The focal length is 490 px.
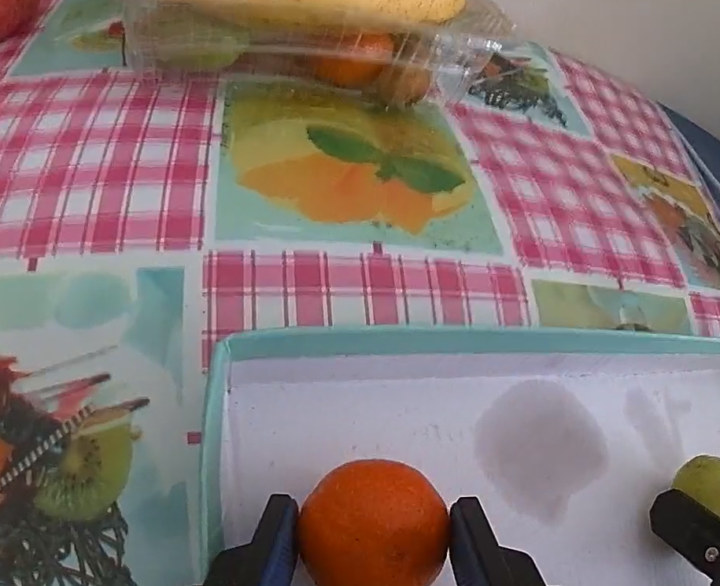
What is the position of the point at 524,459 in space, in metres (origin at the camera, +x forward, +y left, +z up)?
(0.152, -0.057, -0.056)

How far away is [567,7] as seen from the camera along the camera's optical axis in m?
0.328

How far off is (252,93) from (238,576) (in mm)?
202

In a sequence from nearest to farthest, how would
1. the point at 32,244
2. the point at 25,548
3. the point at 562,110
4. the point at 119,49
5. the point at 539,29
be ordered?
the point at 25,548
the point at 32,244
the point at 119,49
the point at 562,110
the point at 539,29

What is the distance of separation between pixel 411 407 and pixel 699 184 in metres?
0.357

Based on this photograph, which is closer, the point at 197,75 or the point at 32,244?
the point at 32,244

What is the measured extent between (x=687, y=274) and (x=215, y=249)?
0.251 m

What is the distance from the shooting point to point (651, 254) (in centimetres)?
23.2

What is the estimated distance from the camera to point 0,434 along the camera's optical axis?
11.3 centimetres

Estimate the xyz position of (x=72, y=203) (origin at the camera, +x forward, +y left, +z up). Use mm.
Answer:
(154, 105, 37)

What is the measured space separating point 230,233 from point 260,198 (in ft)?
0.065

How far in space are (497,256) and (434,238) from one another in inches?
1.10

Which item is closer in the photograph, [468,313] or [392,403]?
[392,403]

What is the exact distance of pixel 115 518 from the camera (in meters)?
0.113

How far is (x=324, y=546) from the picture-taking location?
10.2 centimetres

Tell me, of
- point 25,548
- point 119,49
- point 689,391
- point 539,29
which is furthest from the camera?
point 539,29

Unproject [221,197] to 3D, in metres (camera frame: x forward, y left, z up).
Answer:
(0.171, 0.050, 0.036)

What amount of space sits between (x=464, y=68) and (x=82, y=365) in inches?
7.80

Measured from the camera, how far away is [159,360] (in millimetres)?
139

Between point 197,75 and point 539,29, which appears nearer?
point 197,75

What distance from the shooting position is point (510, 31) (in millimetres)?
208

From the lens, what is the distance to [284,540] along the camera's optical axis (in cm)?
10.0

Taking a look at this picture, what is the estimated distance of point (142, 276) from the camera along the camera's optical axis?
5.85 inches
